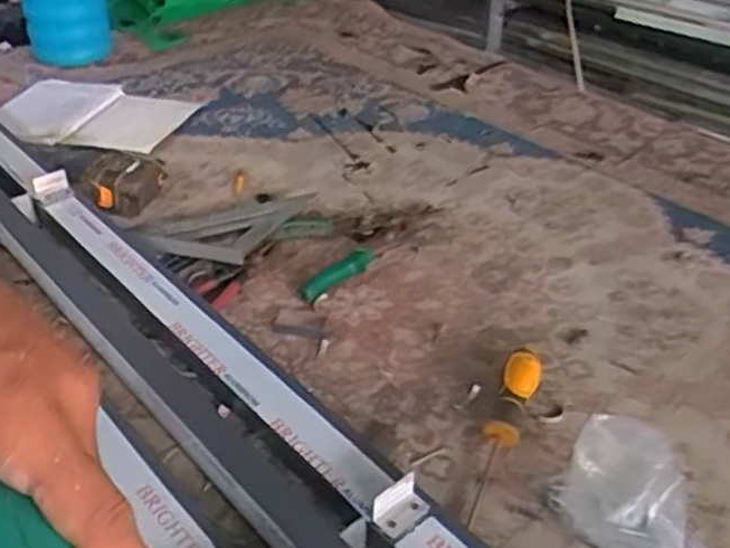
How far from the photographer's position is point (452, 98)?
50.39 inches

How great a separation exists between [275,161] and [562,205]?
1.308 ft

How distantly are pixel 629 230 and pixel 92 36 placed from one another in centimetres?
100.2

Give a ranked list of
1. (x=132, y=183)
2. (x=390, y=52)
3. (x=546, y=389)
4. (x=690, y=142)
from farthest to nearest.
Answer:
1. (x=390, y=52)
2. (x=690, y=142)
3. (x=132, y=183)
4. (x=546, y=389)

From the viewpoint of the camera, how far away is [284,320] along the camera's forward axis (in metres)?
0.786

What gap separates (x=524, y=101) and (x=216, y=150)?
1.740 ft

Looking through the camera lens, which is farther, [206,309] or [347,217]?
[347,217]

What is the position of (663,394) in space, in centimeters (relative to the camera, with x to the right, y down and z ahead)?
(27.4, 11.0, 71.9)

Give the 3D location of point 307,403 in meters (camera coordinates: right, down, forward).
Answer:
(-0.048, 0.108, 0.644)

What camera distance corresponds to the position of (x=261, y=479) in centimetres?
55.1

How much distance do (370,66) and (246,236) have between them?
68.7cm

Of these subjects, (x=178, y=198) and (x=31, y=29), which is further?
(x=31, y=29)

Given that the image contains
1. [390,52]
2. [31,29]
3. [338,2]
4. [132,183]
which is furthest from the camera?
[338,2]

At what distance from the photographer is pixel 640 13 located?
6.103 feet

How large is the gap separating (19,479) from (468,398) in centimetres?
49.1

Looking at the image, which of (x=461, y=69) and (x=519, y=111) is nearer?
(x=519, y=111)

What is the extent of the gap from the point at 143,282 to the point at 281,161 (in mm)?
374

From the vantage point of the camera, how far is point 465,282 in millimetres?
852

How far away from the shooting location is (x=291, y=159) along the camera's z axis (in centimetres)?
109.9

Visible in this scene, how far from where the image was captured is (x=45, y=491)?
0.254 metres

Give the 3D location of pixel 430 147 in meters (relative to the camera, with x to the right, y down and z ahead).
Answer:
(0.096, -0.185, 1.131)

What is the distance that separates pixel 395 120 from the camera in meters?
1.236

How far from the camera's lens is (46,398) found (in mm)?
264
